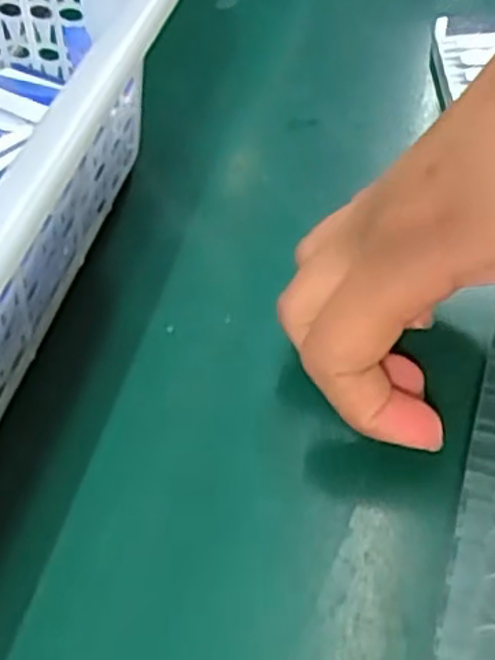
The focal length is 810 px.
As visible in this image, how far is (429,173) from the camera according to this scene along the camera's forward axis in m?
0.19

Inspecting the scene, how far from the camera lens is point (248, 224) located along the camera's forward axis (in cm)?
30.2

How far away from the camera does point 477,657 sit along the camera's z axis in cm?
18.8

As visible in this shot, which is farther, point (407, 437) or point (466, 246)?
point (407, 437)

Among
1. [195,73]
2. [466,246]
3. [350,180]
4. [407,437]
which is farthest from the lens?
[195,73]

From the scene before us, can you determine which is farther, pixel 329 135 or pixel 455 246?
pixel 329 135

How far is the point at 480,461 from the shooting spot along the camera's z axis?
0.21 metres

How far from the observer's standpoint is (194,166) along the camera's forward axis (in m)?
0.32

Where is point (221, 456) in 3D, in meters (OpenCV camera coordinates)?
(-0.007, 0.036, 0.245)

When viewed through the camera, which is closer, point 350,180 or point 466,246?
point 466,246

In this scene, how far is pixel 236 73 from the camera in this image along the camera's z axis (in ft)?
1.15

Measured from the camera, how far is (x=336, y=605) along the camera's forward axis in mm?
209

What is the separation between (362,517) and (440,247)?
79 mm

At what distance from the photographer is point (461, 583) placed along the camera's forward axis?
0.20 meters

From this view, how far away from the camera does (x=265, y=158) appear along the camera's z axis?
316 mm

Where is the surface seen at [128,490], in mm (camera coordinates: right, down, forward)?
(-33, 44, 238)

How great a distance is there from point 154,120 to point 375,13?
0.389 feet

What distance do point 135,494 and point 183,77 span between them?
19.9 centimetres

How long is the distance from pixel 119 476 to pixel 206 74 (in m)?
0.19

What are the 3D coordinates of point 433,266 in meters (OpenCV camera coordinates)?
(0.044, -0.015, 0.187)

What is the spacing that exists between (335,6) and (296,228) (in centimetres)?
13.8

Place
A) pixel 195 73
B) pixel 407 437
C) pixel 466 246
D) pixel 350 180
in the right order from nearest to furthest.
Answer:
pixel 466 246, pixel 407 437, pixel 350 180, pixel 195 73
